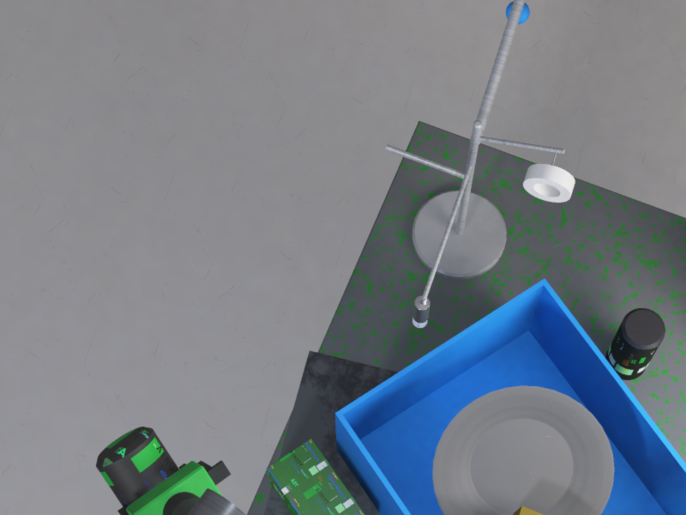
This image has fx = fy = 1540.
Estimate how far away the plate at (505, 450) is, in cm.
176.1
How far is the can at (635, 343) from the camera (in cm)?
182.7
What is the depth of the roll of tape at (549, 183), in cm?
176.5
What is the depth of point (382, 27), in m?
2.982
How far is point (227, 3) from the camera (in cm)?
300.5
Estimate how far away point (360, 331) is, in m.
2.001
